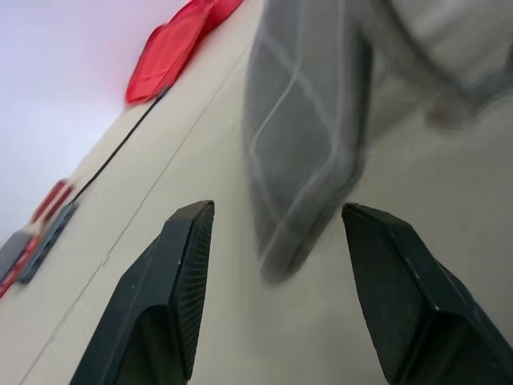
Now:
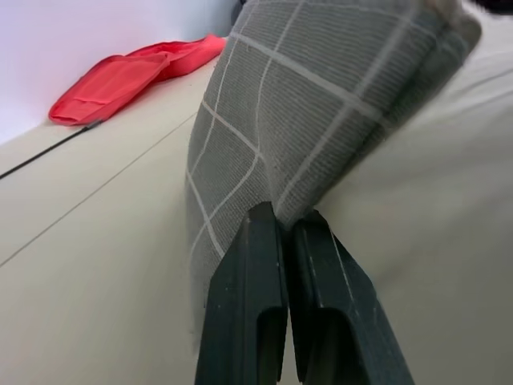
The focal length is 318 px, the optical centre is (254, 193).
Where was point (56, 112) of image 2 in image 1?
[130, 96]
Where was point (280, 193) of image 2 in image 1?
moved
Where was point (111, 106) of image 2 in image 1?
[171, 71]
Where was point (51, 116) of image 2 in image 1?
[128, 101]
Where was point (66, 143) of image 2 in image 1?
[147, 116]
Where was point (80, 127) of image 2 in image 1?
[153, 100]
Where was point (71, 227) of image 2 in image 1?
[173, 173]
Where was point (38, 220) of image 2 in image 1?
[146, 178]
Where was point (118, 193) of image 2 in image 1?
[201, 135]
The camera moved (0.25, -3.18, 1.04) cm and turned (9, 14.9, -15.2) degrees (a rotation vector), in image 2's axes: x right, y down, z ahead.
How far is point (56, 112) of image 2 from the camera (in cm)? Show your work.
In image 1: (130, 96)
Lens distortion: small
Corrected for the turn = (130, 96) rotated by (-9, -14.9, 15.2) degrees = (59, 96)
Shift in y = 96 - 112 = -16 px
Pixels from centre = 96 - 193 = -97 px
Depth = (focal length × move down - pixels from centre × move ahead) / shift = (318 × (-3.18) - (-97) × 1.04) / (-16) = (-1011.24 - (-100.88)) / (-16) = -910.36 / (-16) = 56.9 cm
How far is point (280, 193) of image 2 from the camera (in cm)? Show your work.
In image 1: it moved, so can't triangulate
Depth ≈ 7.8 cm
